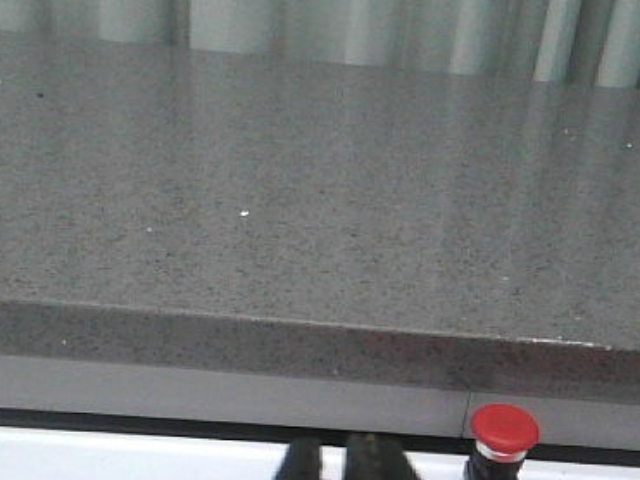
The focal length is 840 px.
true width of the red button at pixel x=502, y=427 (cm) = 3.8
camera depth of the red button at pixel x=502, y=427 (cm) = 47.8
